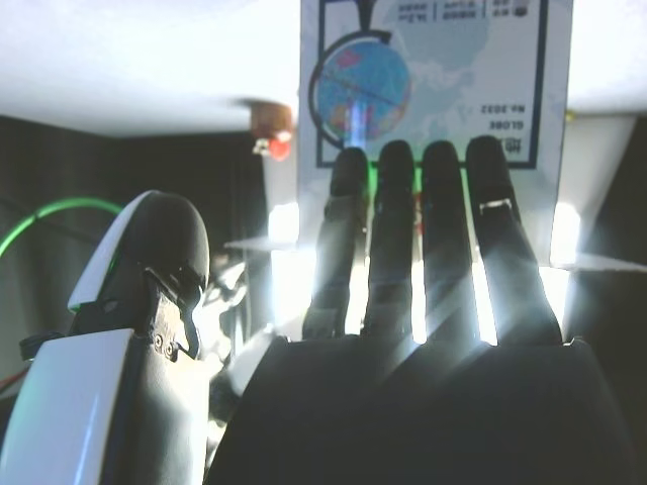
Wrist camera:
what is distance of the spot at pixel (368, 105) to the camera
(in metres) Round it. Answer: Its depth is about 0.18 metres.
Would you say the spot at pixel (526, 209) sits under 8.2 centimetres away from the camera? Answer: No
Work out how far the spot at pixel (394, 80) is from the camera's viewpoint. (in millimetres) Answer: About 170 millimetres from the camera.
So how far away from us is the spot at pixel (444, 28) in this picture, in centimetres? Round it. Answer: 16 centimetres or so.
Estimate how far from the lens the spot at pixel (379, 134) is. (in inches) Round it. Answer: I'd estimate 7 inches.
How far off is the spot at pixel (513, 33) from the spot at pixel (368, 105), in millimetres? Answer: It comes to 81 millimetres.
